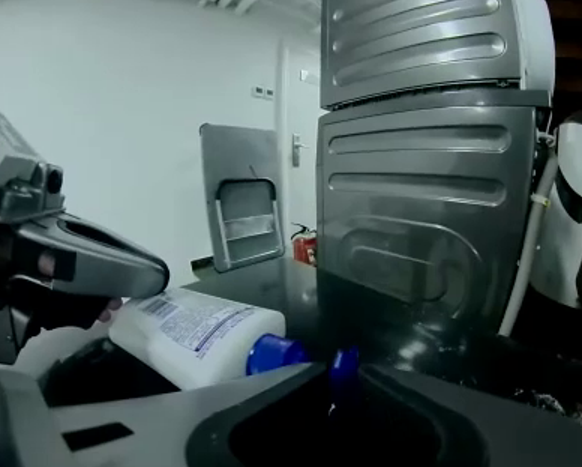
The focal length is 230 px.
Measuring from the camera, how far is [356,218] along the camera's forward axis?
53.9 centimetres

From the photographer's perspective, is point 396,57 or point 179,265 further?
point 179,265

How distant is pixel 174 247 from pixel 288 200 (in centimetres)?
112.1

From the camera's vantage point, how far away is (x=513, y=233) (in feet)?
0.878

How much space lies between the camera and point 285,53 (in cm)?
195.4

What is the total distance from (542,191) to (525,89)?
6.89 inches

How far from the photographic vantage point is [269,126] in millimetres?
2039

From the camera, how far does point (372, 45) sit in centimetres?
41.2

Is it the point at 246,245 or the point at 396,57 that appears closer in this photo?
the point at 396,57

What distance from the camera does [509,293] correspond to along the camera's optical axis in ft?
0.927

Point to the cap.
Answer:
(342, 362)

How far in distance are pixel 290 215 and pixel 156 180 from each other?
1232mm

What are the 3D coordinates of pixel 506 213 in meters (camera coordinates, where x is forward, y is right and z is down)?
(0.274, 0.355, -0.042)

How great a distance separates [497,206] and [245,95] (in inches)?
81.56

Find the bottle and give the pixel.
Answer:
[194,323]

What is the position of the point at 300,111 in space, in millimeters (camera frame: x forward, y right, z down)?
(2189, 61, -1227)

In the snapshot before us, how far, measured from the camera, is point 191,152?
1.695 meters

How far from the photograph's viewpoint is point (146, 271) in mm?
144
